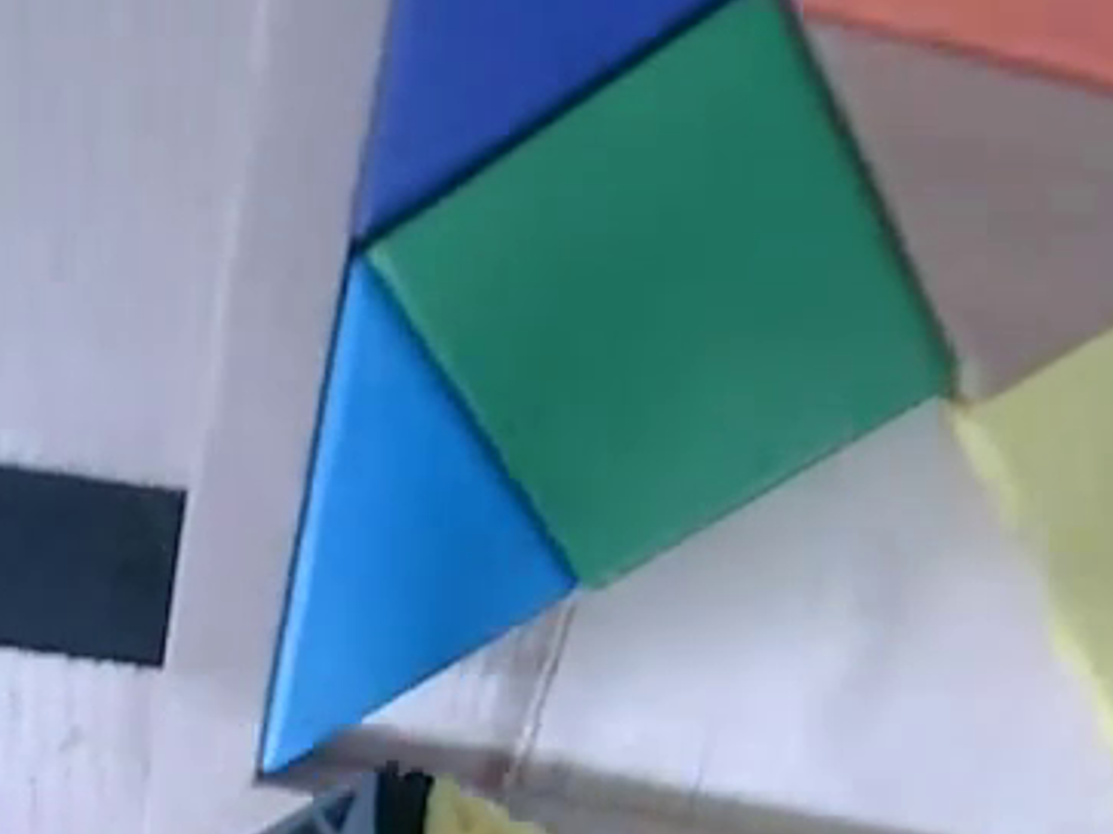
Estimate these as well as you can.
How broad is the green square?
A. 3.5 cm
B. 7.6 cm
A
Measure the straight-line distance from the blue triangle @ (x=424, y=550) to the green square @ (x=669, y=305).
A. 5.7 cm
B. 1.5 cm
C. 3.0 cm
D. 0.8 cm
C
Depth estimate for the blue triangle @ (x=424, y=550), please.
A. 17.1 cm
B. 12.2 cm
B
